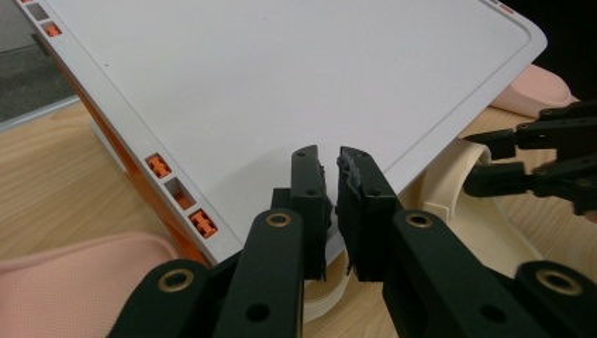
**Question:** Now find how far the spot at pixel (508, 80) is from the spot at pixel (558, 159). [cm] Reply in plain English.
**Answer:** Taking depth into account, the spot at pixel (558, 159) and the spot at pixel (508, 80) are 11.3 centimeters apart.

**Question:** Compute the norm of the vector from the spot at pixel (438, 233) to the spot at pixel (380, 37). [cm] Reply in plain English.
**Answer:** Taking depth into account, the spot at pixel (438, 233) and the spot at pixel (380, 37) are 13.2 centimeters apart.

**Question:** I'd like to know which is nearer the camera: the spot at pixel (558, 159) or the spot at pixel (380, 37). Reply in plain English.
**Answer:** When the spot at pixel (558, 159) and the spot at pixel (380, 37) are compared by distance to the camera, the closer is the spot at pixel (380, 37).

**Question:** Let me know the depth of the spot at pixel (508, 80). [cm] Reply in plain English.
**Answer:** The spot at pixel (508, 80) sits 16.5 centimeters from the camera.

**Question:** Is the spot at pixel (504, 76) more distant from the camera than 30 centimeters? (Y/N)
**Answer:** N

